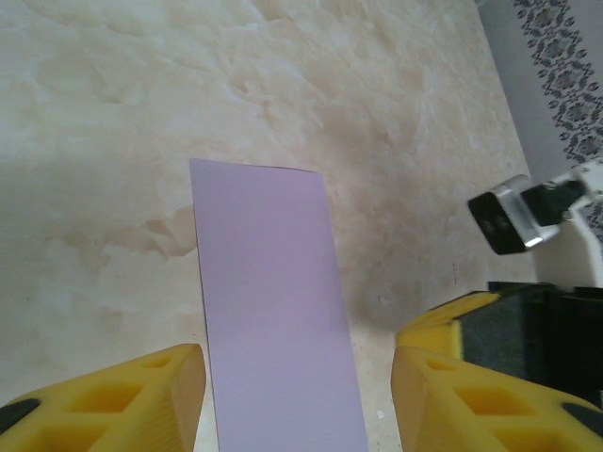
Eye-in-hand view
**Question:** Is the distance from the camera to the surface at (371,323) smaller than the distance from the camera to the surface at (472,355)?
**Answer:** no

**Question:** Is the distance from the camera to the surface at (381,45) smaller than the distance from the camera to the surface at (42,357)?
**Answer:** no

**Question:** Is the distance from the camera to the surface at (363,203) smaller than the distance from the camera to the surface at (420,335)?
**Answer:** no

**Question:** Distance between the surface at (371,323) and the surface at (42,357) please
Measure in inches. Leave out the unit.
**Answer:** 7.8

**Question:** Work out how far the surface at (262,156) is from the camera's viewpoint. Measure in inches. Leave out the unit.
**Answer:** 9.6

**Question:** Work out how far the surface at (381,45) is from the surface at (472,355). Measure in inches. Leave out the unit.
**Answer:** 12.7

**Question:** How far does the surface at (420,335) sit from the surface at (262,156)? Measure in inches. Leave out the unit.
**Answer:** 5.7

